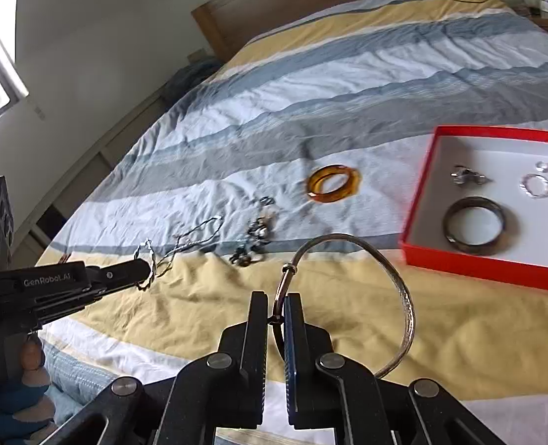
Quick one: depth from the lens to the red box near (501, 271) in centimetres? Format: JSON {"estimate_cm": 21.1}
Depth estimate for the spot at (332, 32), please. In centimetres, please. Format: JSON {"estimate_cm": 120.4}
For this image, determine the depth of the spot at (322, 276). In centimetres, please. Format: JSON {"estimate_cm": 32.5}
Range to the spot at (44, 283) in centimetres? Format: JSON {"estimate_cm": 13.2}
